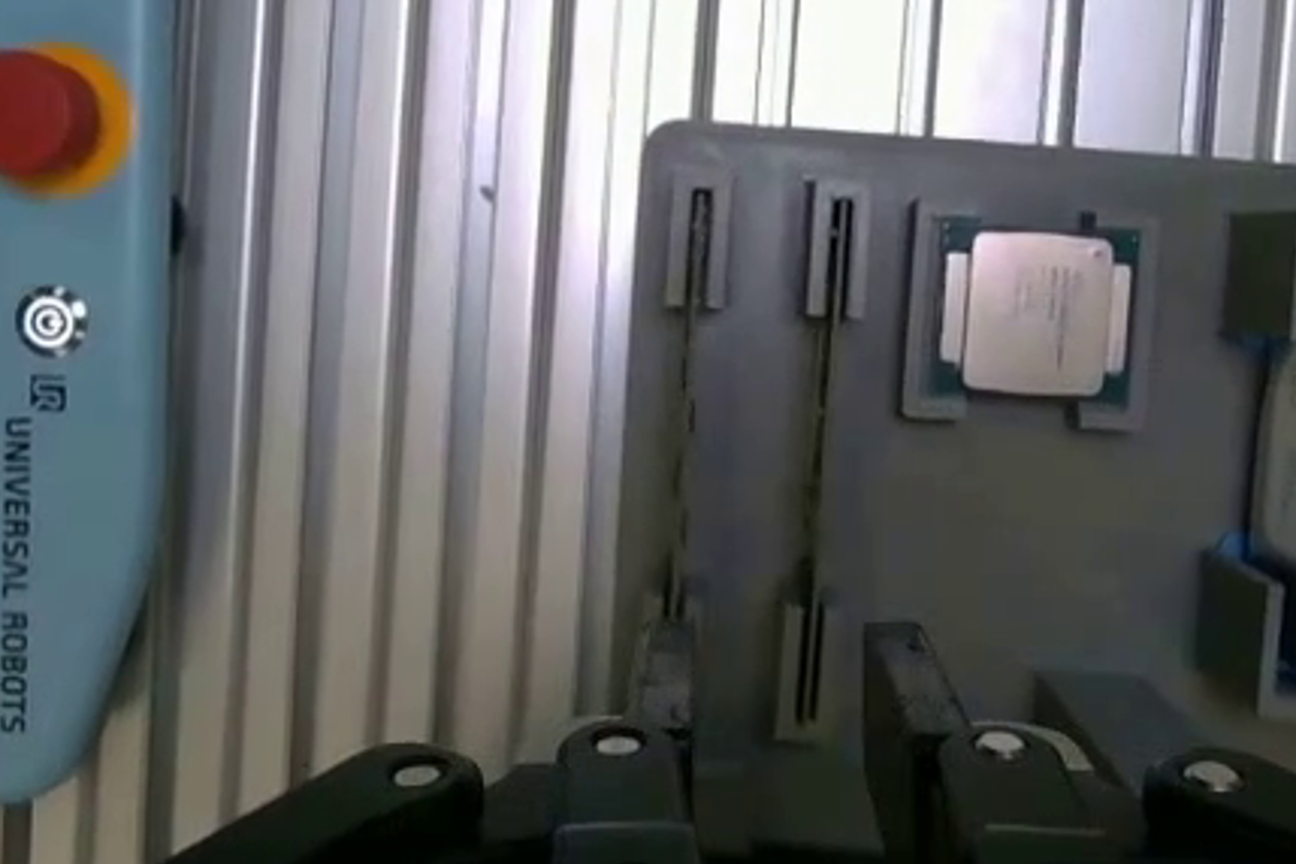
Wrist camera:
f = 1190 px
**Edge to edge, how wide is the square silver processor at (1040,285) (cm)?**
The square silver processor at (1040,285): about 3.8 centimeters.

